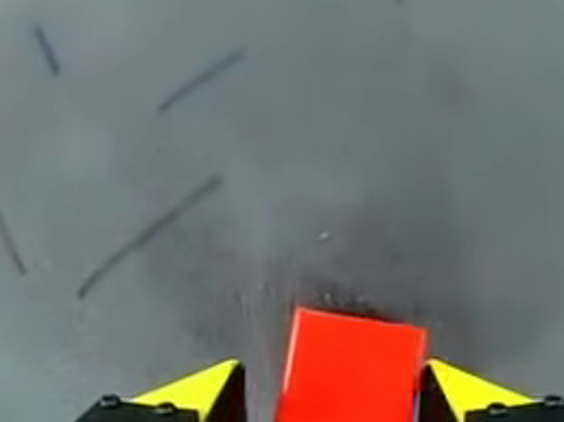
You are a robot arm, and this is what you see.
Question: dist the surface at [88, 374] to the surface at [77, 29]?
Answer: 126 millimeters.

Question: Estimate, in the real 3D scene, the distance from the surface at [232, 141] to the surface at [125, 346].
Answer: 71 millimeters.

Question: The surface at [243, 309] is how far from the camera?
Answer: 130 millimeters.

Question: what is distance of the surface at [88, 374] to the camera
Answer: 129 millimeters.

